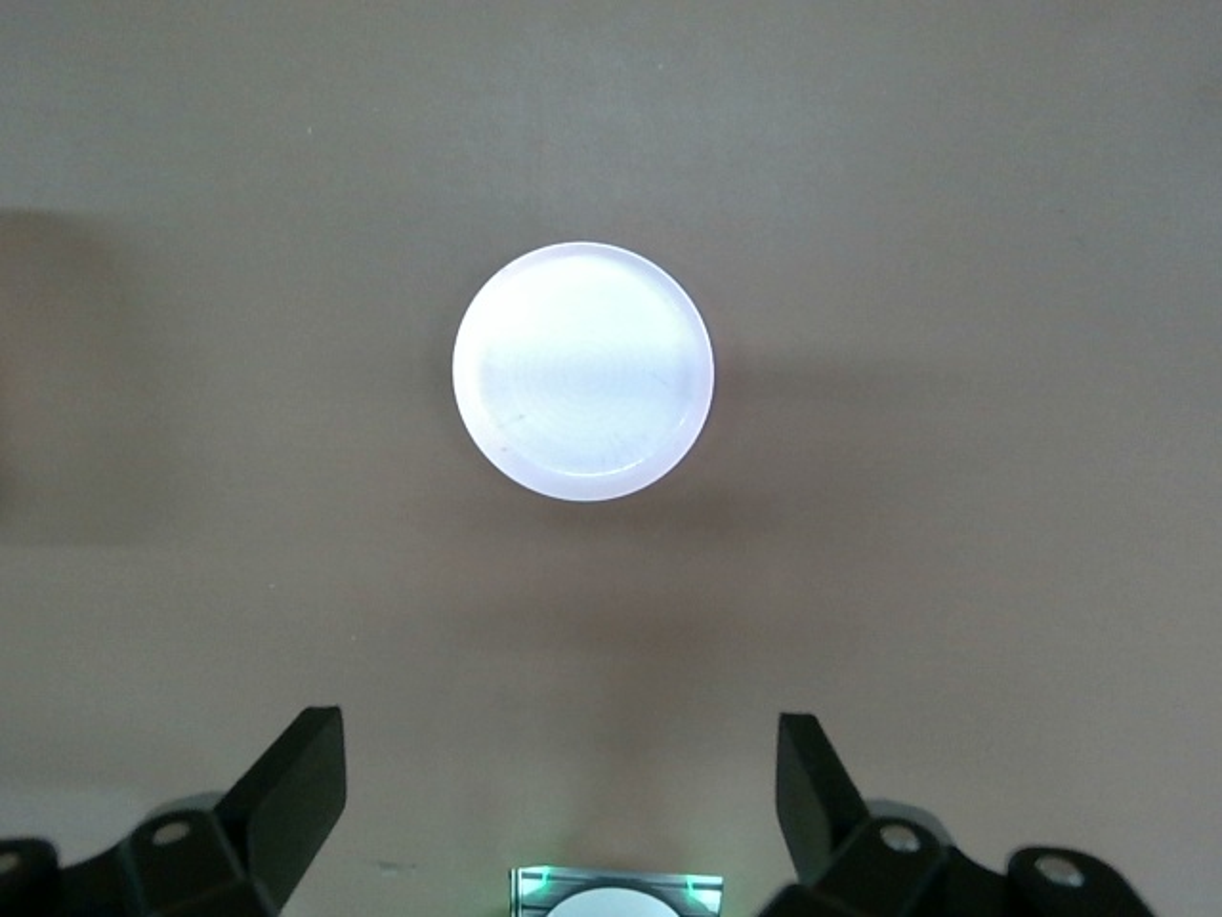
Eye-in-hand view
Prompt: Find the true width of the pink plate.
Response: The pink plate has a width of 18.7 cm.

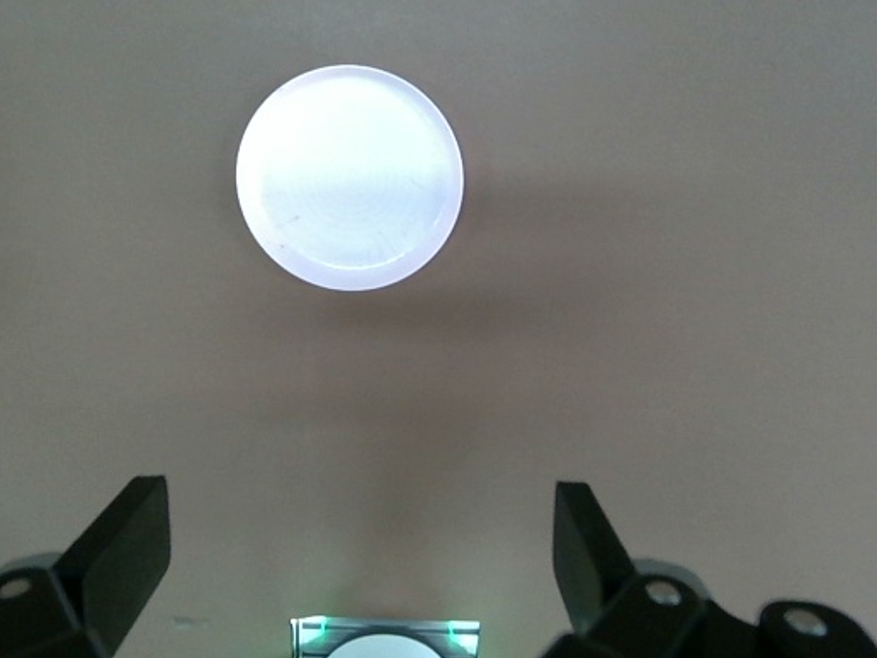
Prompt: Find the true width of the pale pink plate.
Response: The pale pink plate has a width of 18.7 cm.

